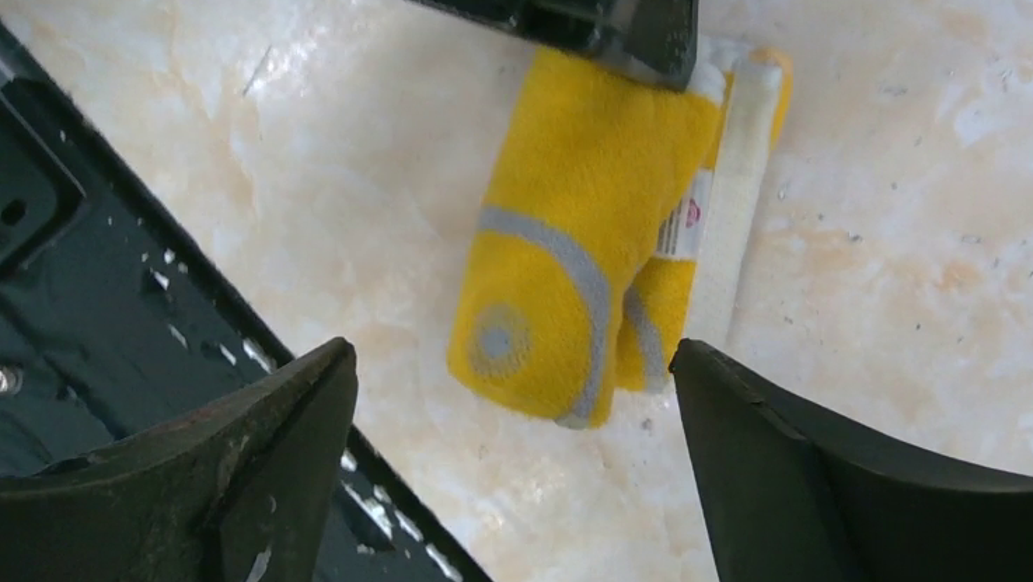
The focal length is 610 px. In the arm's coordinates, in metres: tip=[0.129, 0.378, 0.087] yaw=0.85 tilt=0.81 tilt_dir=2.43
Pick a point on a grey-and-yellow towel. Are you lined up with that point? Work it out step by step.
Grey-and-yellow towel: at (578, 206)
Where the gripper would land if lowered vertically: (521, 337)
Error right in the picture ≈ 0.016 m
Error up in the picture ≈ 0.035 m
Picture right, in the arm's axes = (cos(yaw), sin(yaw)) = (cos(0.85), sin(0.85)) = (0.660, 0.751)
Picture up, in the arm's axes = (-sin(yaw), cos(yaw)) = (-0.751, 0.660)
Move = error right × picture right + error up × picture up = 0.016 × (0.660, 0.751) + 0.035 × (-0.751, 0.660) = (-0.016, 0.035) m
Goal = tip + move = (0.129, 0.378) + (-0.016, 0.035) = (0.113, 0.413) m
Distance to move = √((-0.016)² + 0.035²) = 0.038 m
Lined up (within 0.02 m)? 0.038 ≥ 0.02, so no
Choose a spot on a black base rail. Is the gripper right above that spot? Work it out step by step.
Black base rail: at (27, 206)
Where the gripper would land if lowered vertically: (521, 337)
Error right in the picture ≈ -0.176 m
Error up in the picture ≈ 0.037 m
Picture right, in the arm's axes = (cos(yaw), sin(yaw)) = (cos(0.85), sin(0.85)) = (0.660, 0.751)
Picture up, in the arm's axes = (-sin(yaw), cos(yaw)) = (-0.751, 0.660)
Move = error right × picture right + error up × picture up = -0.176 × (0.660, 0.751) + 0.037 × (-0.751, 0.660) = (-0.144, -0.108) m
Goal = tip + move = (0.129, 0.378) + (-0.144, -0.108) = (-0.015, 0.270) m
Distance to move = √((-0.144)² + (-0.108)²) = 0.180 m
Lined up (within 0.02 m)? 0.180 ≥ 0.02, so no
